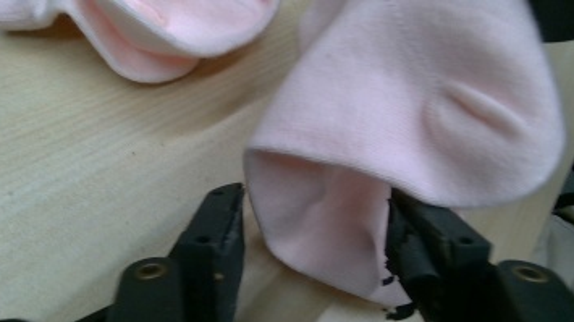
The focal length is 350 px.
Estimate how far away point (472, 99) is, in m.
0.069
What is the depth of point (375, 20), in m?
0.073
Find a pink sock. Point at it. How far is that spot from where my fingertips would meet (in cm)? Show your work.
Where the fingertips would meet: at (316, 217), depth: about 11.4 cm
Pink sock: at (416, 107), depth: about 7.4 cm
Forward = object depth - fingertip depth = 7.4 - 11.4 = -4.0 cm
Right of the fingertips: about 1.8 cm
Down from the fingertips: about -2.6 cm
Distance = sqrt(forward^2 + right^2 + down^2) = sqrt((-4.0)^2 + 1.8^2 + (-2.6)^2) = 5.1 cm
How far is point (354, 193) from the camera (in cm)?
9.8
